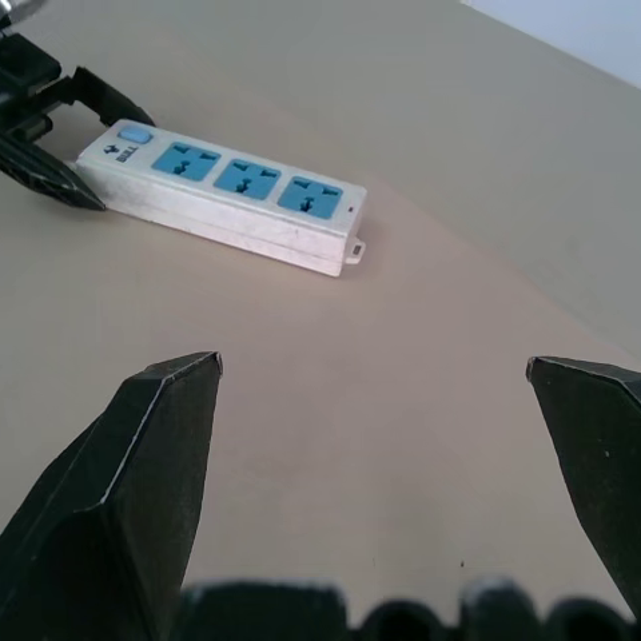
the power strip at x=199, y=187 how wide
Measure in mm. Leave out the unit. 61
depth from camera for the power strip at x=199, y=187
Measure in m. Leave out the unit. 0.317
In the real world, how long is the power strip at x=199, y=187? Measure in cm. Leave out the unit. 17.3
